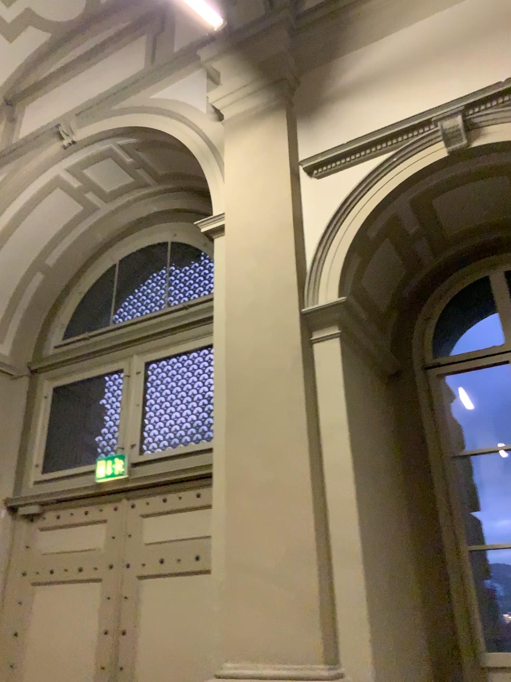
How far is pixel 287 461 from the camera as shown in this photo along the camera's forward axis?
3115mm

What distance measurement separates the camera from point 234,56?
468 centimetres

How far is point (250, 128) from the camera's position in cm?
434

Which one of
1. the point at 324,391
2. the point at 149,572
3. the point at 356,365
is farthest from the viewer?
the point at 149,572

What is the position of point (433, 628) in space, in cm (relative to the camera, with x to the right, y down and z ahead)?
(108, 178, 343)

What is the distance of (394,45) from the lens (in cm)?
411

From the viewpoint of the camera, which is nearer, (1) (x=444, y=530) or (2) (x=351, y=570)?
(2) (x=351, y=570)

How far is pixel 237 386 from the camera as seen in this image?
349 cm

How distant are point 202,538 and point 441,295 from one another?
9.05 feet

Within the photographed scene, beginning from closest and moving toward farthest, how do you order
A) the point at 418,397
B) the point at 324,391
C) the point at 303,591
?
1. the point at 303,591
2. the point at 324,391
3. the point at 418,397

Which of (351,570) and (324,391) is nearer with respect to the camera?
(351,570)

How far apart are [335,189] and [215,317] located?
120cm

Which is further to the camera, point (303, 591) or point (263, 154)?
point (263, 154)

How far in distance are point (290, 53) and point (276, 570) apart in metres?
3.81

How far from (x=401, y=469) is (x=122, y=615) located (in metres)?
2.88

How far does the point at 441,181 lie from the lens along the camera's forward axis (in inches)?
145

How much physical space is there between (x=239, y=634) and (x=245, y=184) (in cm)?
290

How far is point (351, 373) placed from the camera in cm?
338

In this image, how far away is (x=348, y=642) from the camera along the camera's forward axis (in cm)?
267

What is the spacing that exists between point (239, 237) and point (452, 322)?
1.88 metres

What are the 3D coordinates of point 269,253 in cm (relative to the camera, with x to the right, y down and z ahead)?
(10, -53, 377)

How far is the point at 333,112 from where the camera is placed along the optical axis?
4.16 metres

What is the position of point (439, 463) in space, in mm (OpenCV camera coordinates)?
(1284, 900, 3953)
